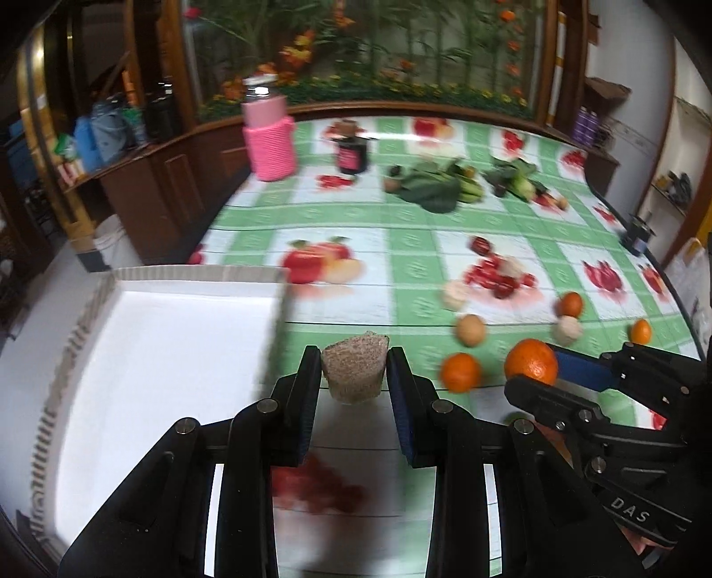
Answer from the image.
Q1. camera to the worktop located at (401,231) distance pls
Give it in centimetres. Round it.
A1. around 32 centimetres

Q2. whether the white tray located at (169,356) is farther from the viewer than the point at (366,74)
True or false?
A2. false

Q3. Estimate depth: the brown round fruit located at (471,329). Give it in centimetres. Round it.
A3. around 20 centimetres

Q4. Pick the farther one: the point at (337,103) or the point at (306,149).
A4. the point at (337,103)

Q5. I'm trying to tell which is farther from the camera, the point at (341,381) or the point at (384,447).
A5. the point at (384,447)

